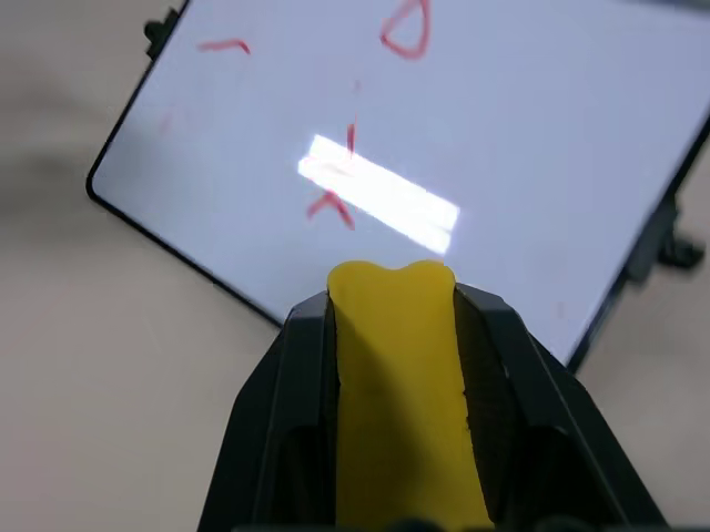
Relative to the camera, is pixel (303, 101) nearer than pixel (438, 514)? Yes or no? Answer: No.
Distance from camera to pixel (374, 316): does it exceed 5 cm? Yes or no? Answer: Yes.
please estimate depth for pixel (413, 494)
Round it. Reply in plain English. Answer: From the lens, pixel (413, 494) is about 8 cm away.
